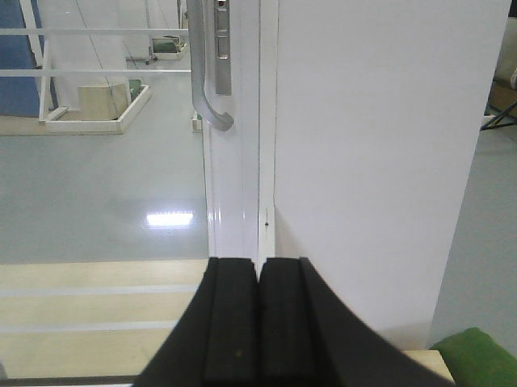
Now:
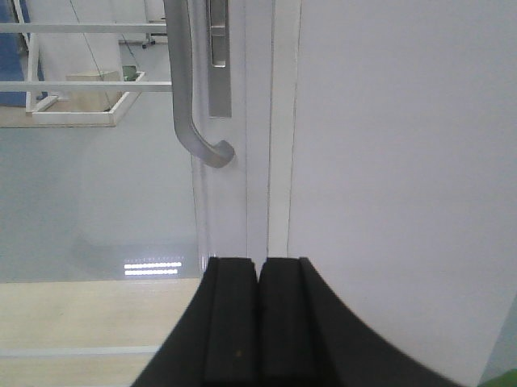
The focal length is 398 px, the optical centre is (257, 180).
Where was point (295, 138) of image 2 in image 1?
[278, 111]
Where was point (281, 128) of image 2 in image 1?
[267, 104]
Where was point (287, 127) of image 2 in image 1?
[272, 103]
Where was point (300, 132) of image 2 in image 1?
[282, 107]
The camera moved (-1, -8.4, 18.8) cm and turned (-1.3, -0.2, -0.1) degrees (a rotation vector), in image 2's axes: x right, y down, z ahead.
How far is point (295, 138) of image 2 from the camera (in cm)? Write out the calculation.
In image 1: (278, 111)
Lens distortion: small
With the camera's turn undone = (278, 111) rotated by (1.3, 0.2, 0.1) degrees = (280, 102)
Parallax in y = 102 - 138 = -36 px
Pixels from centre = 102 - 180 = -78 px
Depth = (focal length × move down - pixels from centre × move ahead) / parallax = (398 × (-8.4) - (-78) × 18.8) / (-36) = (-3343.2 - (-1466.4)) / (-36) = -1876.8 / (-36) = 52.1 cm
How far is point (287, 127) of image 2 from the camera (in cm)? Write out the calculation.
In image 1: (272, 103)
Lens distortion: small
With the camera's turn undone = (272, 103) rotated by (1.3, 0.2, 0.1) degrees = (274, 94)
Parallax in y = 94 - 127 = -33 px
Pixels from centre = 94 - 180 = -86 px
Depth = (focal length × move down - pixels from centre × move ahead) / parallax = (398 × (-8.4) - (-86) × 18.8) / (-33) = (-3343.2 - (-1616.8)) / (-33) = -1726.4 / (-33) = 52.3 cm
